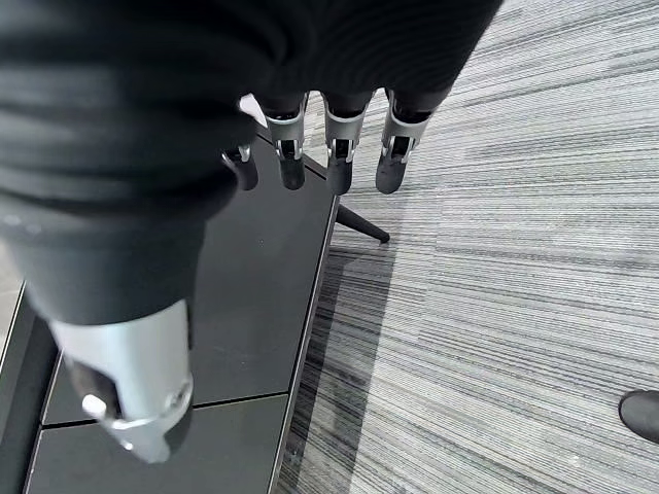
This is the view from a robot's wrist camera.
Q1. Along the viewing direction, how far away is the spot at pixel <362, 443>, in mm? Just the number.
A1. 670

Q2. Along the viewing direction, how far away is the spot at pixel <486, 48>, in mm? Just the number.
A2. 679

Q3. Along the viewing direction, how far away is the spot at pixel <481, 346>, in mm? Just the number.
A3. 565

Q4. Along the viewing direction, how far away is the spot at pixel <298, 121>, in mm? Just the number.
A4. 138

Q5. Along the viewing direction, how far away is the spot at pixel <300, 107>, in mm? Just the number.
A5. 130

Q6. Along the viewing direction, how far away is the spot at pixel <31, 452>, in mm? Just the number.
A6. 300

